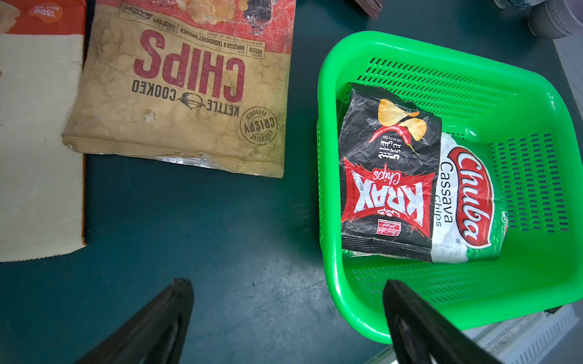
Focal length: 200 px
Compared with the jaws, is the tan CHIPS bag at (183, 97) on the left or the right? left
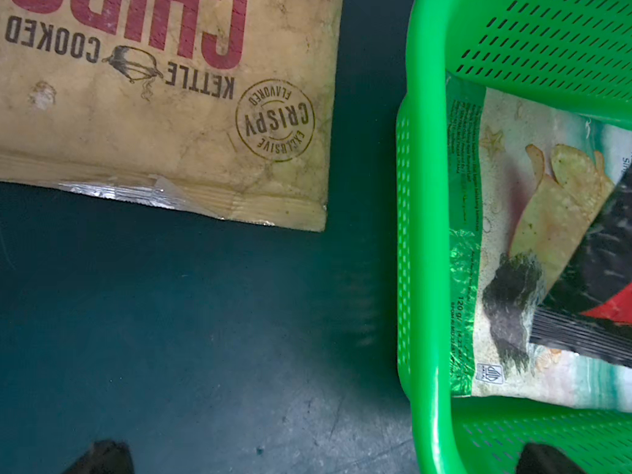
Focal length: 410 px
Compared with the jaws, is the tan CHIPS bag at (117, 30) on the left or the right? left
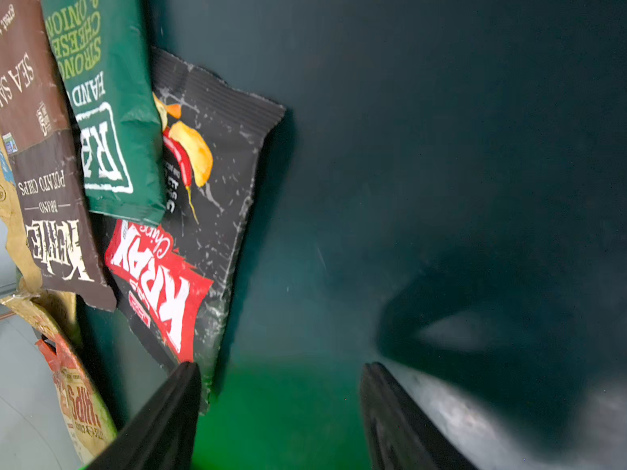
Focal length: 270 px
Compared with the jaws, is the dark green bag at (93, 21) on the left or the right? left
